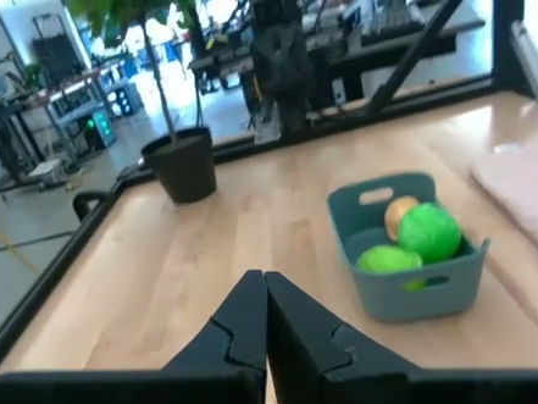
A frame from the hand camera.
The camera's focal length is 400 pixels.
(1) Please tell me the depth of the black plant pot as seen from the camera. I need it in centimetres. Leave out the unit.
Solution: 62.5
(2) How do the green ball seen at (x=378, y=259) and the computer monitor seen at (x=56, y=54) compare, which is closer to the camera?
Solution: green ball
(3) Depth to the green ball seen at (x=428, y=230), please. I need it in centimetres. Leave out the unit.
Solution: 32.7
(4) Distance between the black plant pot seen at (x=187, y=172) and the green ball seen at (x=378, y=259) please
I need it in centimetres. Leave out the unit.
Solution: 37.5
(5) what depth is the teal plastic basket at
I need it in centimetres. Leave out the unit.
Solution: 29.9
